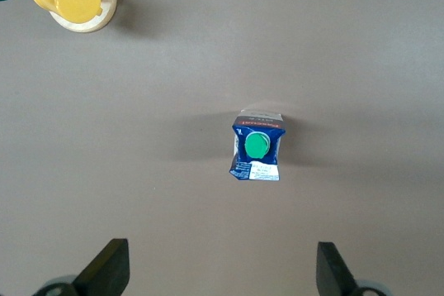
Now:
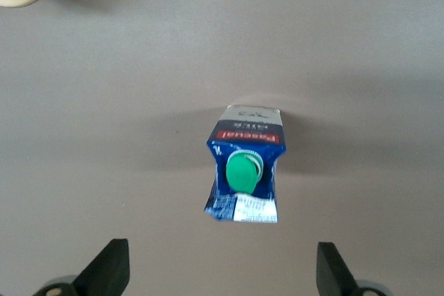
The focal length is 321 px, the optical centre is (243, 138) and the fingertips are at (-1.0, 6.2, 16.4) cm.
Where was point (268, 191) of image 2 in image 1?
[273, 159]
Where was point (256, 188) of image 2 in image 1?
[265, 157]
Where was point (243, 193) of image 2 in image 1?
[256, 160]
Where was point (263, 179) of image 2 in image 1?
[270, 151]
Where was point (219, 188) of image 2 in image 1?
[240, 156]
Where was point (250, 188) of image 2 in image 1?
[261, 155]
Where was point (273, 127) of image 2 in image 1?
[276, 121]
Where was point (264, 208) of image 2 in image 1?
[270, 171]
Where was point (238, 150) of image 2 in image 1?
[253, 132]
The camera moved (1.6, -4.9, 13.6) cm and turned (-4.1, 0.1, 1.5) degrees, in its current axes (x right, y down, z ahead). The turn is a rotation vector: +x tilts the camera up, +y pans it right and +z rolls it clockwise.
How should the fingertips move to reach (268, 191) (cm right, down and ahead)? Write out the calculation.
Same point in image 1: (273, 159)
Lens distortion: small
Without the rotation = (273, 159) rotated by (4.1, -0.1, -1.5) degrees = (273, 135)
Parallax in y = 135 - 191 = -56 px
Pixels from centre = 135 - 138 = -3 px
Depth = (focal length · move down - pixels from centre · move ahead) / parallax = (321 · (-4.9) - (-3) · 13.6) / (-56) = (-1572.9 - (-40.8)) / (-56) = -1532.1 / (-56) = 27.4 cm
Right of the camera = (x - centre x) · depth / focal length = (268 - 243) · 27.4 / 321 = 2.1 cm
Down from the camera = (y - centre y) · depth / focal length = (191 - 138) · 27.4 / 321 = 4.5 cm
From the fingertips = (right, down, depth) - fingertips = (2.1, 4.5, 27.4) - (-1.0, 6.2, 16.4) = (3.1, -1.7, 11.0) cm
Between the fingers? no
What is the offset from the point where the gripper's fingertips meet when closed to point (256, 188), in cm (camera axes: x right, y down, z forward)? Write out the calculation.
Same point in image 1: (265, 157)
Lens distortion: small
Without the rotation = (265, 157) rotated by (4.1, -0.1, -1.5) degrees = (265, 133)
Parallax in y = 133 - 188 = -55 px
Pixels from centre = 133 - 138 = -5 px
Depth = (focal length · move down - pixels from centre · move ahead) / parallax = (321 · (-4.9) - (-5) · 13.6) / (-55) = (-1572.9 - (-68)) / (-55) = -1504.9 / (-55) = 27.4 cm
Right of the camera = (x - centre x) · depth / focal length = (256 - 243) · 27.4 / 321 = 1.1 cm
Down from the camera = (y - centre y) · depth / focal length = (188 - 138) · 27.4 / 321 = 4.3 cm
From the fingertips = (right, down, depth) - fingertips = (1.1, 4.3, 27.4) - (-1.0, 6.2, 16.4) = (2.1, -1.9, 11.0) cm
Between the fingers? no
